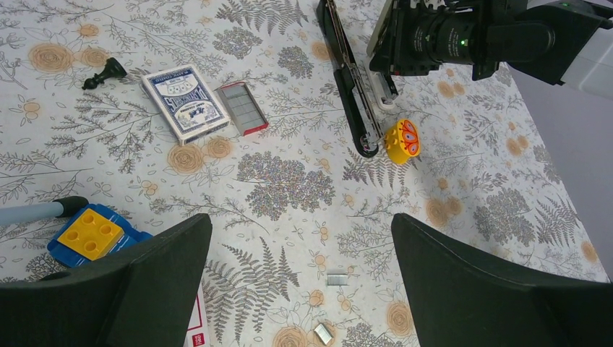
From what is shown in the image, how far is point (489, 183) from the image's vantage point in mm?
548

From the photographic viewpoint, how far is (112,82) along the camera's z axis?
358 millimetres

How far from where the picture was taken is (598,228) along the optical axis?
25.13 inches

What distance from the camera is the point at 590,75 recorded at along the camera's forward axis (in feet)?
0.873

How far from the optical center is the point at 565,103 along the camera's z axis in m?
0.675

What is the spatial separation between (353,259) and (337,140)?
0.552 feet

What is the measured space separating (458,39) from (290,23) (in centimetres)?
27.3

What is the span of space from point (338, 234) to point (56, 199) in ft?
0.998

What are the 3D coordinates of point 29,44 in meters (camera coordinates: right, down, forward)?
(-0.306, -0.145, 0.338)

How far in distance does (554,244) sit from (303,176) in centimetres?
49.2

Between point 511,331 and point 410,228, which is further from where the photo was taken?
point 410,228

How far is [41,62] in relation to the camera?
1.103 feet

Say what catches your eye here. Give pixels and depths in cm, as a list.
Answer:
- card deck [191, 103]: 36.6 cm
- yellow toy [402, 141]: 45.7 cm
- red staple tray [243, 108]: 40.5 cm
- black pawn [105, 72]: 34.5 cm
- blue-yellow brick [90, 235]: 24.8 cm

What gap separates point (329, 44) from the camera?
51.3 centimetres

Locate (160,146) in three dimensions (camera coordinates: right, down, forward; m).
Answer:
(-0.168, -0.035, 0.352)

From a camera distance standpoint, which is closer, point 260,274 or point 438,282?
point 438,282

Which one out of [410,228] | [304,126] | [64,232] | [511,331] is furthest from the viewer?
[304,126]

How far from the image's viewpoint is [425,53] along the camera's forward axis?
392 mm
